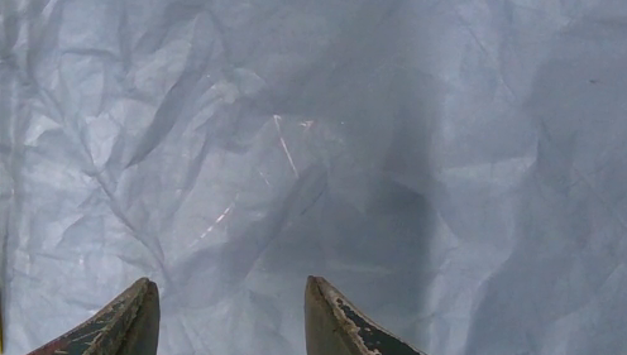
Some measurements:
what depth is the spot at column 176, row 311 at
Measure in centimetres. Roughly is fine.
19
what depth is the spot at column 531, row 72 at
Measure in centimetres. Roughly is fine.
16
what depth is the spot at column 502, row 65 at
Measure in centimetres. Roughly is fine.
16
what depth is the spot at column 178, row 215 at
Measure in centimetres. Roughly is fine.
19
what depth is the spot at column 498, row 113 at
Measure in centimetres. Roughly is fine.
16
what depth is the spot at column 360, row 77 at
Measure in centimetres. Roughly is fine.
17
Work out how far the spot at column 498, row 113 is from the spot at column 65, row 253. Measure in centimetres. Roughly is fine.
16
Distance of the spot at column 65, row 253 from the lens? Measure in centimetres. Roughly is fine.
20
